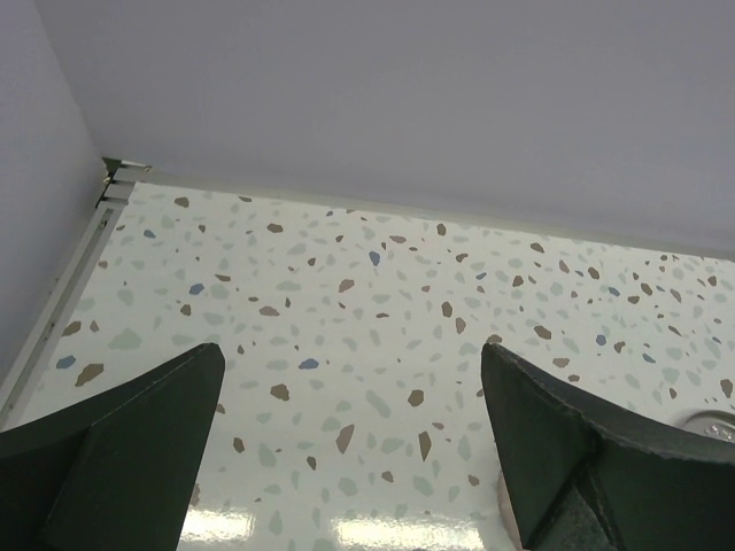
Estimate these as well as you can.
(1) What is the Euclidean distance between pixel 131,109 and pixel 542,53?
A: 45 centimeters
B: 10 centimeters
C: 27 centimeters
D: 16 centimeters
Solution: A
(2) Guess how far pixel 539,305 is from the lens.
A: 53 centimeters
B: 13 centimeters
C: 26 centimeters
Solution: A
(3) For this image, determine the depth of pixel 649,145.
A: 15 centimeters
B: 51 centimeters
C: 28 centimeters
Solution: B
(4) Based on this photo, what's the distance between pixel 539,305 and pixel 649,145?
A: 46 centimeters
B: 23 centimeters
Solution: B
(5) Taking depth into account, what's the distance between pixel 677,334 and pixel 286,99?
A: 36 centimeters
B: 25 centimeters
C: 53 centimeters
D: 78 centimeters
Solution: C
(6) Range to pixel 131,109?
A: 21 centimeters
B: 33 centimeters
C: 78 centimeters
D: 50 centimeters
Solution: D
